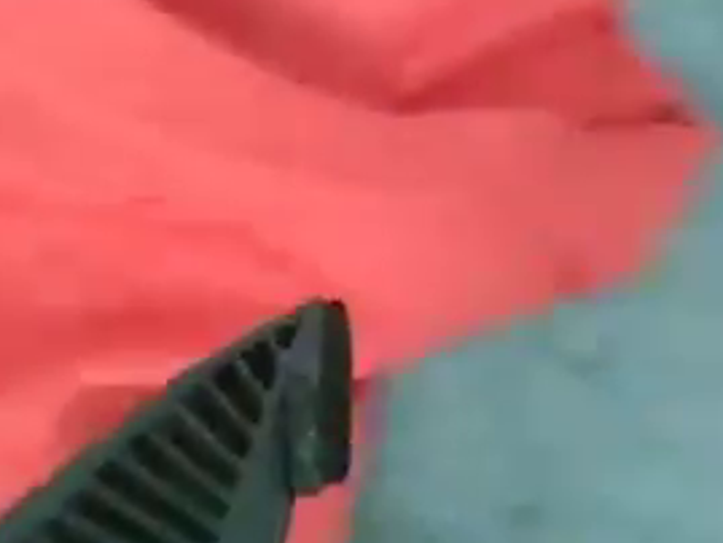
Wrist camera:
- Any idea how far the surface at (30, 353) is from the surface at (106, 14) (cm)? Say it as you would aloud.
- seven centimetres
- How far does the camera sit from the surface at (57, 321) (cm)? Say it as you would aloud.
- twenty-five centimetres
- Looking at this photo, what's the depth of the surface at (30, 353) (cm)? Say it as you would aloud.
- twenty-five centimetres
